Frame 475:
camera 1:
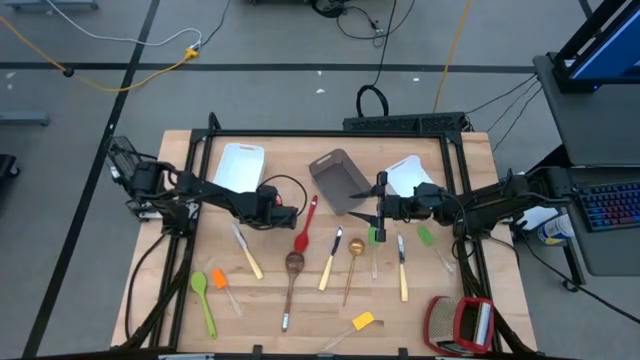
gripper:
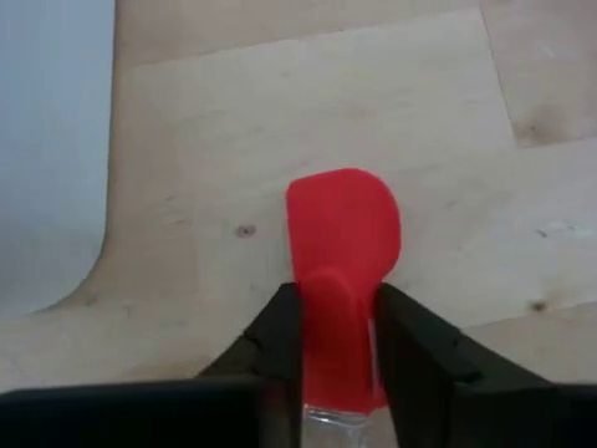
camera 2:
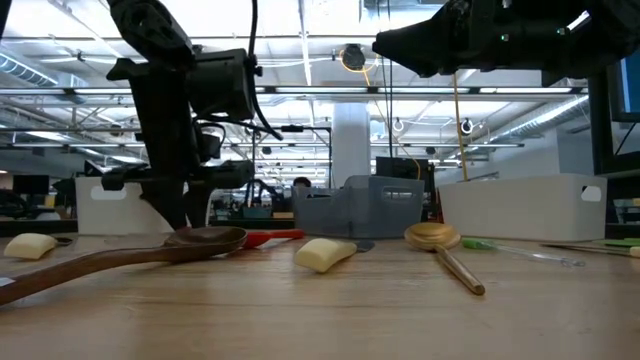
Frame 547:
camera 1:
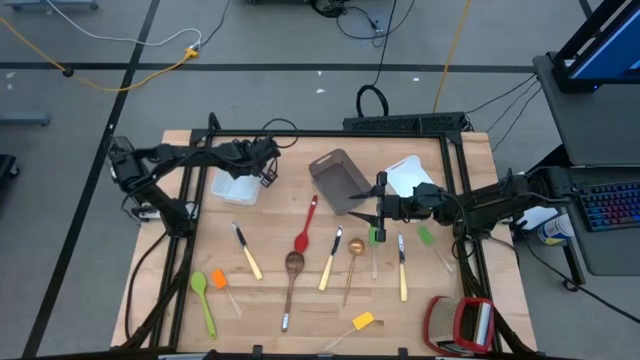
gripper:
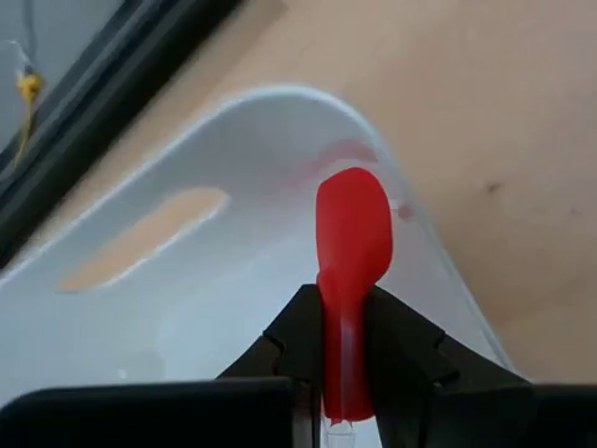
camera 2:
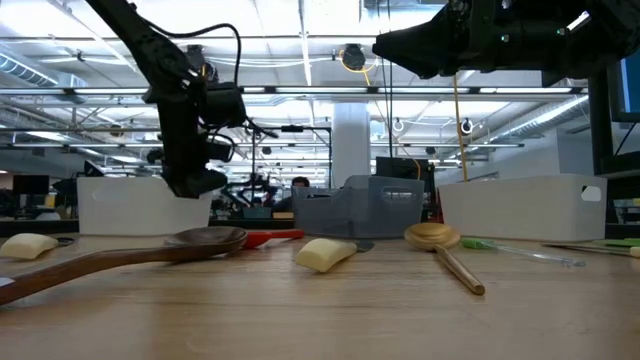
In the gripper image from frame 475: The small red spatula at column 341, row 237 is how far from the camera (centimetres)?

9.7 centimeters

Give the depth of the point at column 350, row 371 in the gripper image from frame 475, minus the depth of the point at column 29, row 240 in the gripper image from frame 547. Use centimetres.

-12.3 centimeters

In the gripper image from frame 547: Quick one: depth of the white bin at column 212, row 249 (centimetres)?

16.5 centimeters

